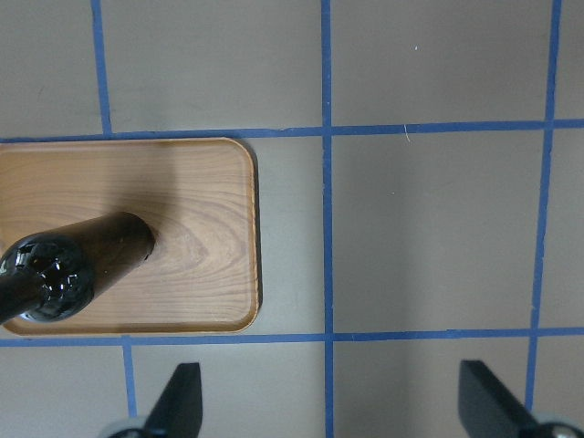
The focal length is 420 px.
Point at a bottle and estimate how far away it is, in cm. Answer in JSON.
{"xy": [56, 269], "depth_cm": 32.0}
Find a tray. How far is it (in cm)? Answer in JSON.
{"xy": [189, 186], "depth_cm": 47.5}
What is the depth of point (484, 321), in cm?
49.6
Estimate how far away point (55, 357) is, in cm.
51.0
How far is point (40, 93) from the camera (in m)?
0.462
